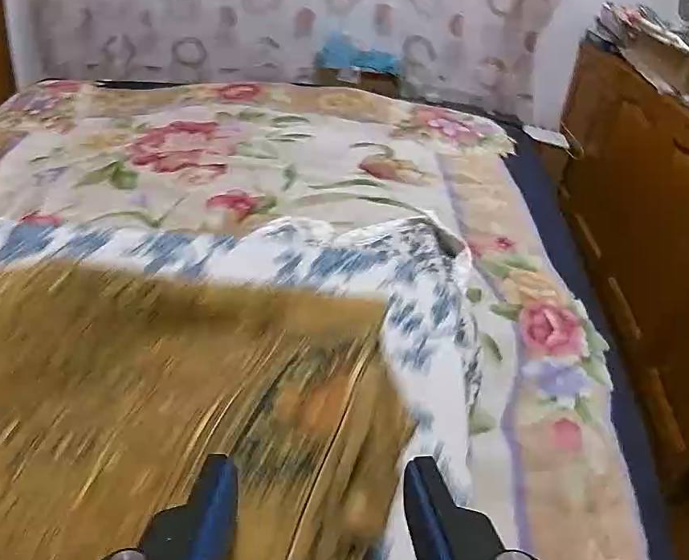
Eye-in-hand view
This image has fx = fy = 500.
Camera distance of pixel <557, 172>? Roughly 190.5 cm.
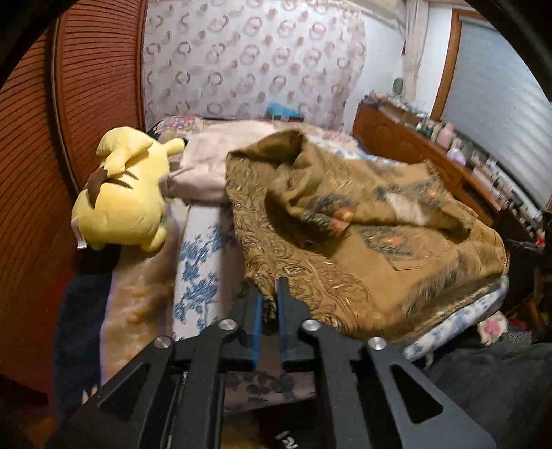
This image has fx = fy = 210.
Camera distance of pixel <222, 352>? Roughly 6.9 cm.
